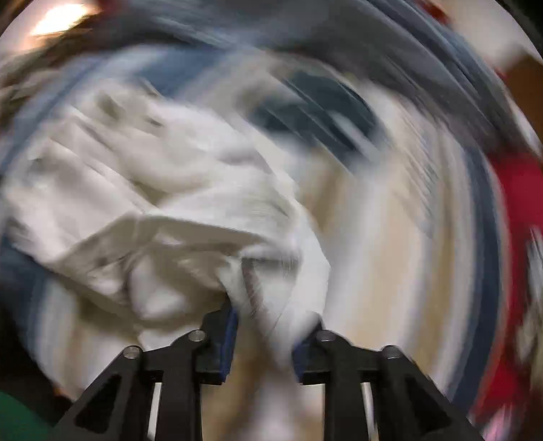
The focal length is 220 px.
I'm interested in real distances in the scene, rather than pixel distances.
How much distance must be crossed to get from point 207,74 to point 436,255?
39.3cm

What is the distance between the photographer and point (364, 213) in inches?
8.06

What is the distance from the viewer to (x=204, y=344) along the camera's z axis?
2.72 inches

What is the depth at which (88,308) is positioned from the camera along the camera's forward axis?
0.123m

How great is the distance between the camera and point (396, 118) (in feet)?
0.913

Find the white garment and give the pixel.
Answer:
(150, 192)

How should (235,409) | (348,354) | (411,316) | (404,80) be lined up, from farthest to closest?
(404,80)
(411,316)
(235,409)
(348,354)

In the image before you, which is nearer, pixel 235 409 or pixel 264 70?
pixel 235 409

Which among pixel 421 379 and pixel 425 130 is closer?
pixel 421 379

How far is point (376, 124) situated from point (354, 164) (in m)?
0.098

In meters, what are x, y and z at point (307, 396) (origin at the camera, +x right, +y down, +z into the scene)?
(0.030, 0.137, 0.131)

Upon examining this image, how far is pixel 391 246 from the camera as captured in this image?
0.636 ft

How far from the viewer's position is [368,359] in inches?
2.49

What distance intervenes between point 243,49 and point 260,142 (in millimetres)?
258

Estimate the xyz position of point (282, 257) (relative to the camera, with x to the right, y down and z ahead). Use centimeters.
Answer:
(0.6, 1.8, 11.0)

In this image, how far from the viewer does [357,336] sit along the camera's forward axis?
0.520 ft

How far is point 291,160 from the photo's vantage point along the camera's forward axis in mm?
220

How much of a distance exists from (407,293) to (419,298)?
0.017 m
